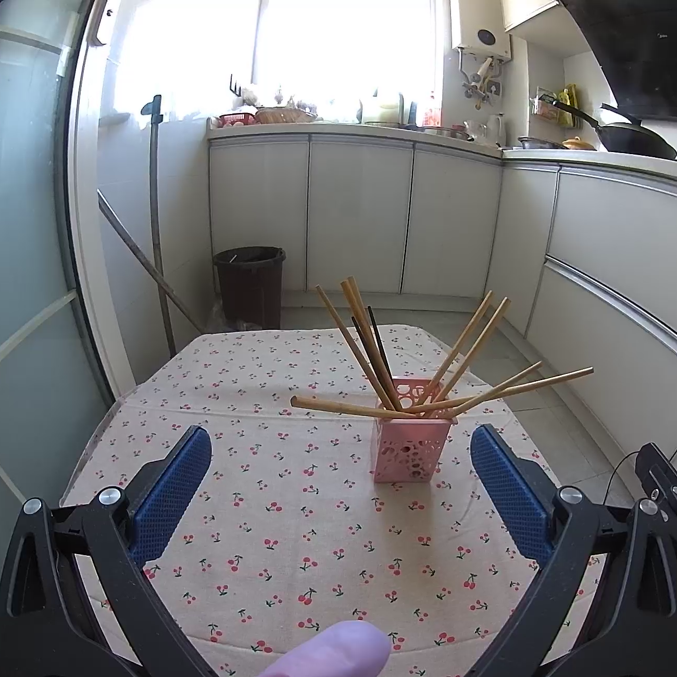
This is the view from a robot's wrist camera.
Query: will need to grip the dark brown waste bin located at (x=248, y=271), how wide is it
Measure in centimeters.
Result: 21.9cm
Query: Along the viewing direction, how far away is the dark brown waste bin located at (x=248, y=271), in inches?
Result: 39.0in
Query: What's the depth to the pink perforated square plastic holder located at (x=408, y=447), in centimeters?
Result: 31.1cm
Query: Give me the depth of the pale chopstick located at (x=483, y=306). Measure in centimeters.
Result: 33.1cm
